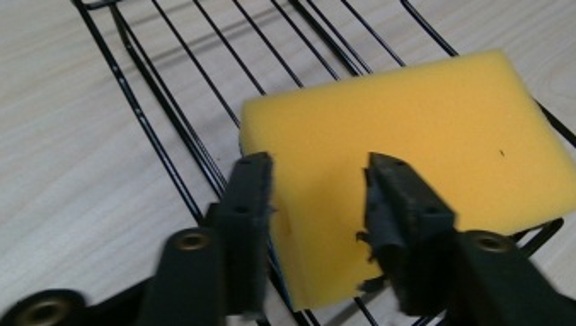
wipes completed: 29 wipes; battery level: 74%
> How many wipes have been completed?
29 wipes
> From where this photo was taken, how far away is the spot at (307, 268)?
114 mm.
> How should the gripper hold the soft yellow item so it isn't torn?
Squeeze it gently.
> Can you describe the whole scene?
A yellow sponge-like block rests on a black wire rack, which sits on a light surface with a wood-grain look. The dark fingers of a gripper reach in from the bottom of the view, close to the block.
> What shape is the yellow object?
It is a rectangular block.
